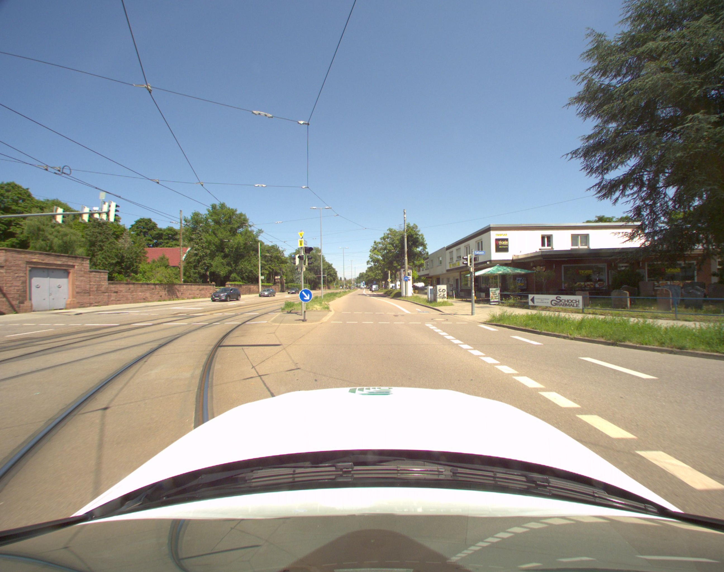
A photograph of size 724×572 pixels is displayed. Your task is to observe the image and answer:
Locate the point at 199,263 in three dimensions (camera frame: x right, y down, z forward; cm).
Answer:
(-2777, -341, 4481)

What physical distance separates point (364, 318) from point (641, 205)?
66.7 ft

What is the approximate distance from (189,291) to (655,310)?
131 feet

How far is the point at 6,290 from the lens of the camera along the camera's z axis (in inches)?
637

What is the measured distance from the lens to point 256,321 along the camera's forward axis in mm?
13112

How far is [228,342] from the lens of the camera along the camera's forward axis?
314 inches

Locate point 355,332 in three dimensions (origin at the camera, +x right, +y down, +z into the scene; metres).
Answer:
(-0.39, 1.66, 9.45)

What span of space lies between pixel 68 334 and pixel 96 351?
198 inches

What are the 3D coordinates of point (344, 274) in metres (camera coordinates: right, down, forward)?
(-5.03, -2.23, 60.41)

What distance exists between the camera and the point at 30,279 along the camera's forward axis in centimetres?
1747

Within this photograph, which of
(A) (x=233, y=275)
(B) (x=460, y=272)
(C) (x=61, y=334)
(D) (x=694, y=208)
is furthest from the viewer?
(A) (x=233, y=275)

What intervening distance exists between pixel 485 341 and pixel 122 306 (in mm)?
28921

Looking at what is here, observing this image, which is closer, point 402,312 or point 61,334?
point 61,334

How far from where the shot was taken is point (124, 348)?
24.7ft

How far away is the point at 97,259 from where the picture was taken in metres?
42.9

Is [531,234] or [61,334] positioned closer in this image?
[61,334]

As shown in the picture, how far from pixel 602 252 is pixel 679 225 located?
162 inches

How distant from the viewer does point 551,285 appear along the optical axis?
2227 cm

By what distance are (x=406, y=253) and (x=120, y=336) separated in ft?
91.4

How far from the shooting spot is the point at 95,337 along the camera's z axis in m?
9.38

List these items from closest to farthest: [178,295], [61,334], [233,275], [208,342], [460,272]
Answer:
1. [208,342]
2. [61,334]
3. [178,295]
4. [460,272]
5. [233,275]

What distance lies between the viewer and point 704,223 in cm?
1400
